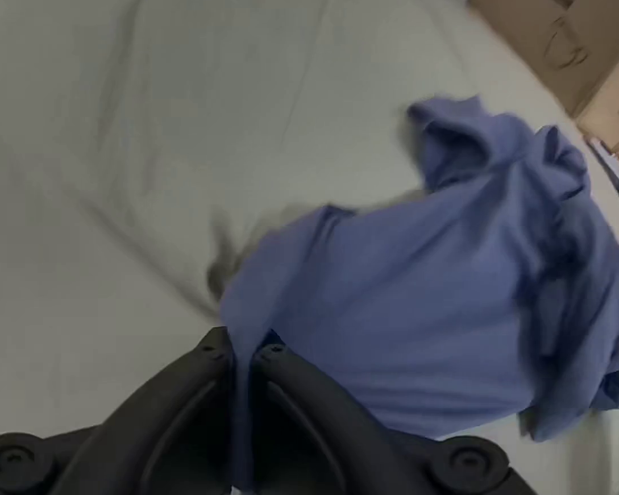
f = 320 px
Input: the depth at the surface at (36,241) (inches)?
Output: I'd say 4.4in.
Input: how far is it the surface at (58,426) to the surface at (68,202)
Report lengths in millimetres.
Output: Around 105mm, point to point.
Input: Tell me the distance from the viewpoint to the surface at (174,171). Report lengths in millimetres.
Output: The depth is 155mm.
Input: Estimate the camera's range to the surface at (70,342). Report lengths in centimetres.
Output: 10.4cm, roughly.
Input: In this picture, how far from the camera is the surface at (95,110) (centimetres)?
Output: 15.1cm from the camera.
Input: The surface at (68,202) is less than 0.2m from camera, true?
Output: yes
